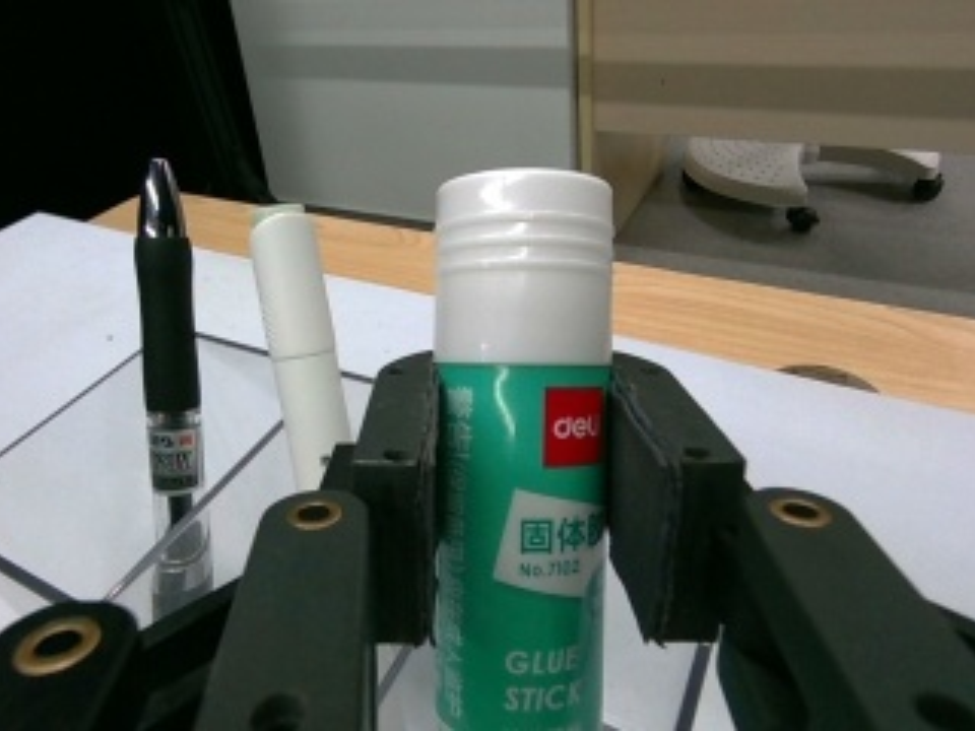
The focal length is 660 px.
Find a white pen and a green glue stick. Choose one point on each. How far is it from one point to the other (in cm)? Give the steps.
White pen: pixel (297, 357), depth ≈ 12.0 cm
Green glue stick: pixel (522, 458), depth ≈ 8.7 cm
Offset across the image ≈ 4.0 cm
Depth offset = 12.0 − 8.7 = 3.3 cm
Distance = √(offset across the image² + depth offset²) = √(4.0² + 3.3²) = 5.2 cm
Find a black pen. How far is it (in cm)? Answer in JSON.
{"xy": [169, 379], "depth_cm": 14.3}
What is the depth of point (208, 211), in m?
0.526
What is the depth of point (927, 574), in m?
0.194
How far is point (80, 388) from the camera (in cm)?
32.0
